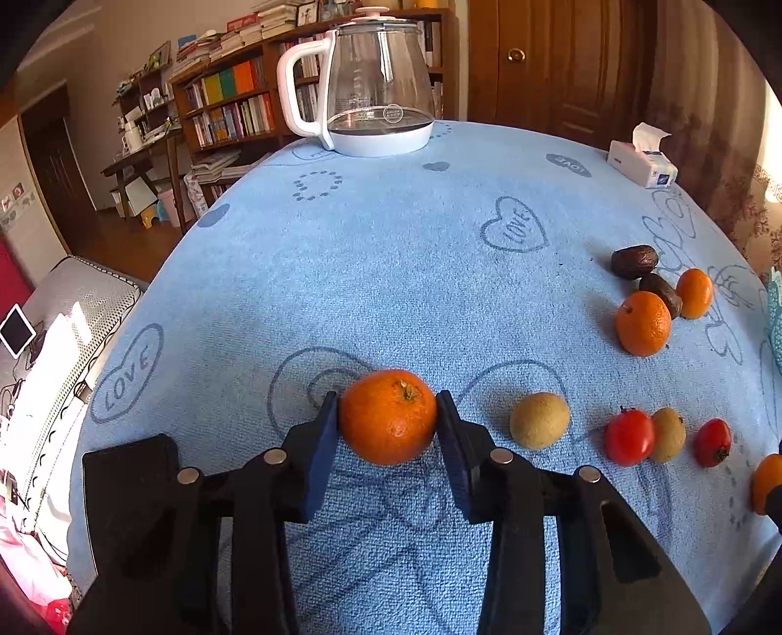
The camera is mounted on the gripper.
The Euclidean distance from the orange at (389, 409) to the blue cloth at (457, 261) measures 0.129 m.
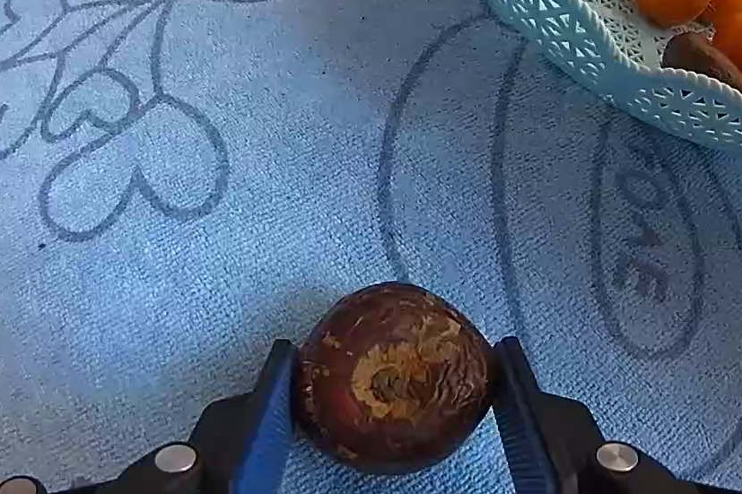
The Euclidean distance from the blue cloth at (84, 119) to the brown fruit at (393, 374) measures 0.137 m.
